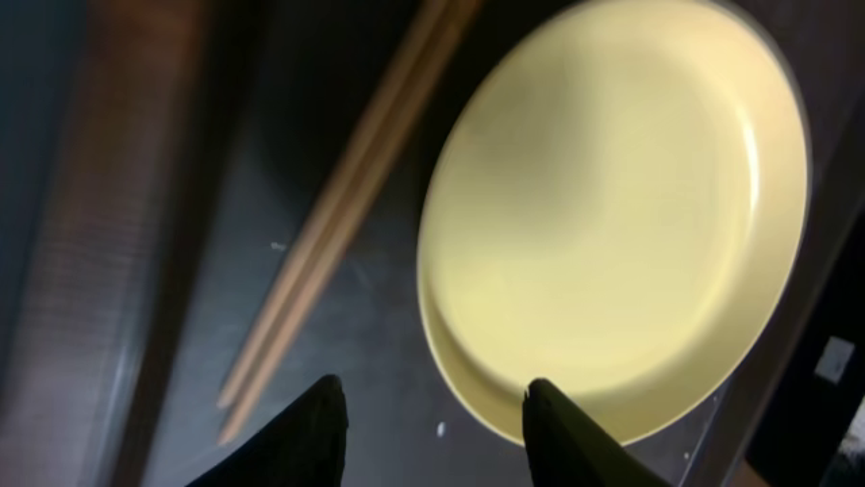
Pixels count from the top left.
The yellow plate seen at column 614, row 210 lies to the gripper's right.
Pointing the fingers straight at the chopstick seen at column 439, row 48 calls for a shift of 0 centimetres to the right and 7 centimetres up.
